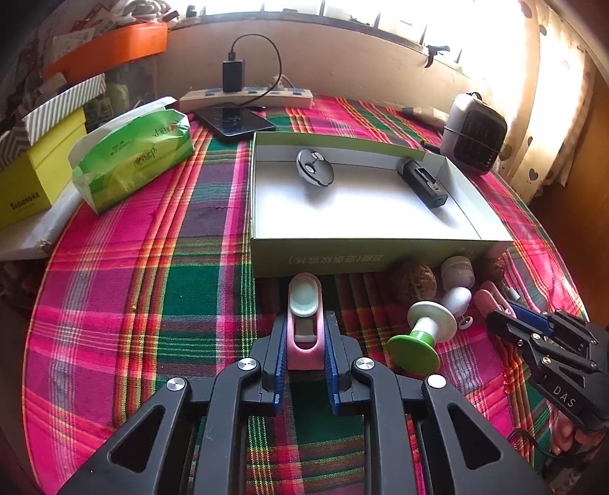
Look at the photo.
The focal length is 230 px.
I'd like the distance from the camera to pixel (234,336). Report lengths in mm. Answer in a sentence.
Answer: From the viewpoint of this photo, pixel (234,336) is 124 millimeters away.
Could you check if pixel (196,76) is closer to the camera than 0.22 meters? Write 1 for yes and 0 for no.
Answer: 0
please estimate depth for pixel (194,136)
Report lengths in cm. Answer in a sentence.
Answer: From where the picture was taken, pixel (194,136) is about 26 centimeters away.
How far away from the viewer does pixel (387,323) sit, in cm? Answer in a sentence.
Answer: Seen from the camera, pixel (387,323) lies at a depth of 14 centimeters.
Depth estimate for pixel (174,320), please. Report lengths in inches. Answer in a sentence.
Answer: The camera is separated from pixel (174,320) by 5 inches.
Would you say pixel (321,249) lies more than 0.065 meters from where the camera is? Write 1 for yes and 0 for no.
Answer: 1
